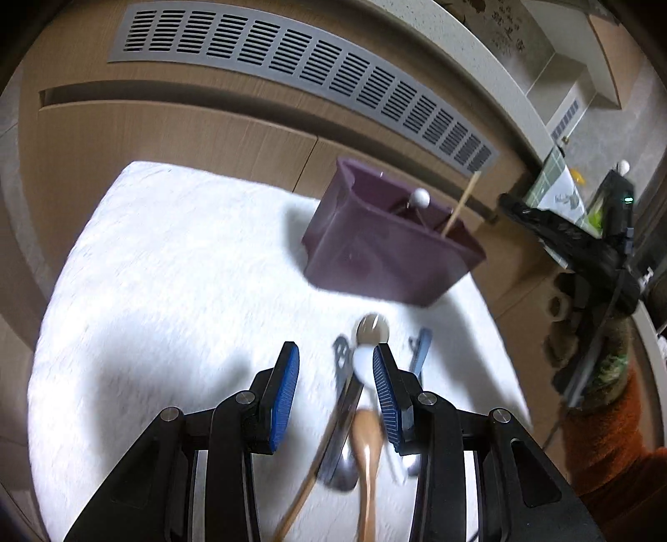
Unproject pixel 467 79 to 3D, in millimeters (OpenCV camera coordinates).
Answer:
(181, -275, 232)

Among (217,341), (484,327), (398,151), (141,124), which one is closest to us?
(217,341)

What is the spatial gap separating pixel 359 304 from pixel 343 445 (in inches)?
5.62

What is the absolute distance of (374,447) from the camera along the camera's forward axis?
16.5cm

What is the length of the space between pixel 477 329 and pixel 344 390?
26.6 cm

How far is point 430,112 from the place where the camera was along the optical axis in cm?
27.6

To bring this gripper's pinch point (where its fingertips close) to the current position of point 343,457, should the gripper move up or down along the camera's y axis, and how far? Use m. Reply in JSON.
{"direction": "down", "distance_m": 0.095}

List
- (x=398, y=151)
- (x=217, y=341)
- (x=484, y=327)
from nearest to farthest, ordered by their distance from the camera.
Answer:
(x=217, y=341) < (x=398, y=151) < (x=484, y=327)

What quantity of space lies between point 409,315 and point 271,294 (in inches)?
6.43

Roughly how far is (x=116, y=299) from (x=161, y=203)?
123 mm

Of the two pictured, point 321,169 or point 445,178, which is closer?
point 321,169

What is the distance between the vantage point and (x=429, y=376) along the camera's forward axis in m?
0.25

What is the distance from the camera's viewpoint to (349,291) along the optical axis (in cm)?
26.3

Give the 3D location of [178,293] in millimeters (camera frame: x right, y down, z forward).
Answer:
(-124, 9, 177)

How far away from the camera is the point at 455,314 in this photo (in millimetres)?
345

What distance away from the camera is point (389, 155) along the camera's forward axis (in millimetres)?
329

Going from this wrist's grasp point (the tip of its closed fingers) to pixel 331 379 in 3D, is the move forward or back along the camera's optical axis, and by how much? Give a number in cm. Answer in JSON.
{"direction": "forward", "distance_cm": 6.7}

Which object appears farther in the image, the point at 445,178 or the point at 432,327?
the point at 445,178

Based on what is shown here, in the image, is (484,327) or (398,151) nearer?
(398,151)

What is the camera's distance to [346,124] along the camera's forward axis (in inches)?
11.00

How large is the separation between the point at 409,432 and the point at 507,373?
1.196 feet

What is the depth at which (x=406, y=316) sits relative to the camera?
0.958ft

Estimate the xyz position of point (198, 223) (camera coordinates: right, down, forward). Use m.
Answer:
(-0.137, -0.059, 0.228)

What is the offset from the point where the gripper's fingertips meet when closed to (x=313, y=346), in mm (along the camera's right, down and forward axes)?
(-17, 19, 79)

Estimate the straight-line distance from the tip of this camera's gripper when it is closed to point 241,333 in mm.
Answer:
90

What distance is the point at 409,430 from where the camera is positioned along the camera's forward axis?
0.230 ft

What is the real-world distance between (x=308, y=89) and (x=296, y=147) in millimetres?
82
